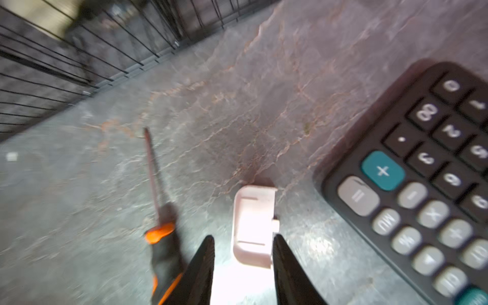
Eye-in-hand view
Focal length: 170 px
Someone sees this photo reflected in a mirror. Which half, left or right, should they look at to find the dark calculator seen at (422, 190)?
(A) left
(B) right
Answer:
(A)
Gripper's trailing side when heading for the dark calculator seen at (422, 190), camera view: right or left?
(A) left
(B) right
Answer:
(A)
